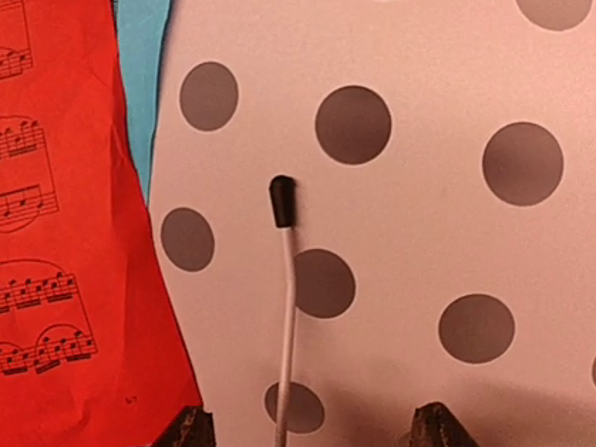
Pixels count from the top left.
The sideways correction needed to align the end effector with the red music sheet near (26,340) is 9 cm to the left.
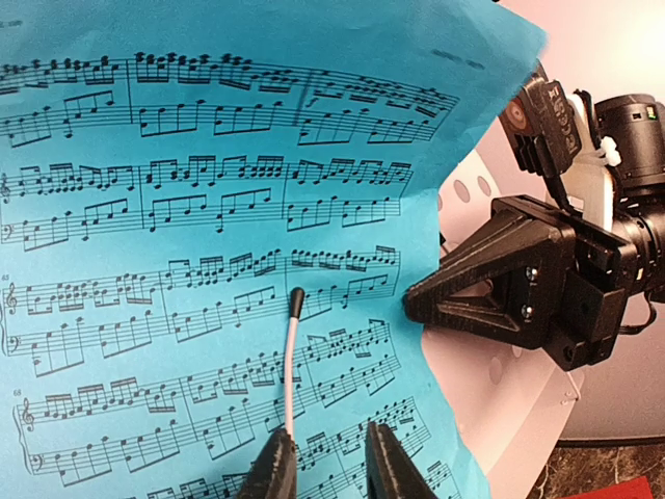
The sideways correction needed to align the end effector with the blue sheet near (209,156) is 4 cm to the left.
